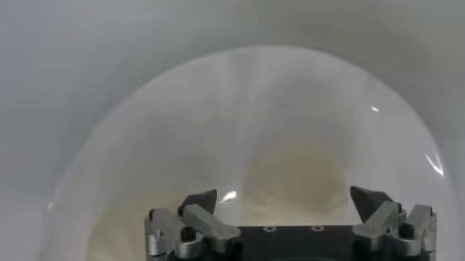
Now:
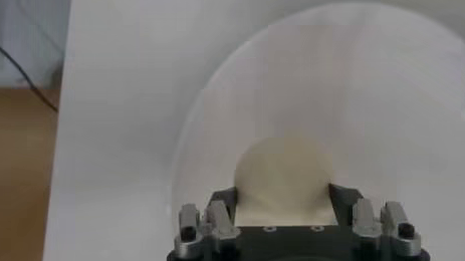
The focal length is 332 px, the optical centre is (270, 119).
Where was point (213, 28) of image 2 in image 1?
[111, 61]
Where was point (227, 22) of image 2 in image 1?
[129, 55]
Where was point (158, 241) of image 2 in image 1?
out of view
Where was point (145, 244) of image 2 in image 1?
out of view
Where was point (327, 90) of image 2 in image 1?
[242, 139]
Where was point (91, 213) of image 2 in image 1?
out of view
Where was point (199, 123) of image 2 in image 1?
[82, 176]
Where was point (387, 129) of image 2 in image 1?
[308, 183]
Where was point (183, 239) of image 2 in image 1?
on the gripper
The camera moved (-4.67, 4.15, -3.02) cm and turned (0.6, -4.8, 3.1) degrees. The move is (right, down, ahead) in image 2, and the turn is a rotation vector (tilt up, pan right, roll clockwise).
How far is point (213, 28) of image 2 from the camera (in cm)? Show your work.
Same point in image 1: (111, 61)
Lens distortion: small
Without the rotation = (111, 61) rotated by (-0.6, 4.8, -3.1) degrees = (142, 74)
Shift in x = 142 − 213 = -71 px
Pixels from centre = 142 − 270 = -128 px
Depth = (focal length × move right − pixels from centre × move ahead) / shift = (332 × (-4.67) − (-128) × (-3.02)) / (-71) = (-1550.44 − 386.56) / (-71) = -1937 / (-71) = 27.3 cm
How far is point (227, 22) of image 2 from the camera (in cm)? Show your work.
Same point in image 1: (129, 55)
Lens distortion: small
Without the rotation = (129, 55) rotated by (-0.6, 4.8, -3.1) degrees = (158, 67)
Shift in x = 158 − 227 = -69 px
Pixels from centre = 158 − 270 = -112 px
Depth = (focal length × move right − pixels from centre × move ahead) / shift = (332 × (-4.67) − (-112) × (-3.02)) / (-69) = (-1550.44 − 338.24) / (-69) = -1888.68 / (-69) = 27.4 cm
